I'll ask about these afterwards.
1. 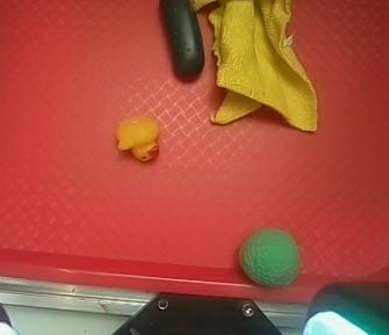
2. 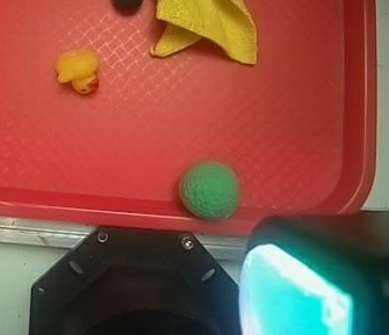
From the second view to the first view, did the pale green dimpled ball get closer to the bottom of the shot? yes
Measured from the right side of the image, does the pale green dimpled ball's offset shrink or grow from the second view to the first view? shrink
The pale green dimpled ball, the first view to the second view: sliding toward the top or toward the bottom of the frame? toward the top
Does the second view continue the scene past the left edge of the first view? no
